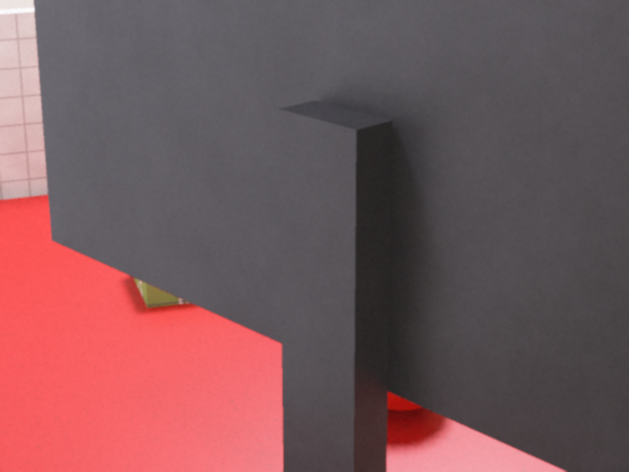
depth at point (421, 182) ... 0.645 m.
3D distance between point (140, 375) and point (564, 452) ... 0.474 m.
depth to point (178, 329) ... 1.101 m.
deeper of point (370, 387) and point (186, 286) ... Point (186, 286).
point (140, 375) depth (from camera) ... 1.021 m.
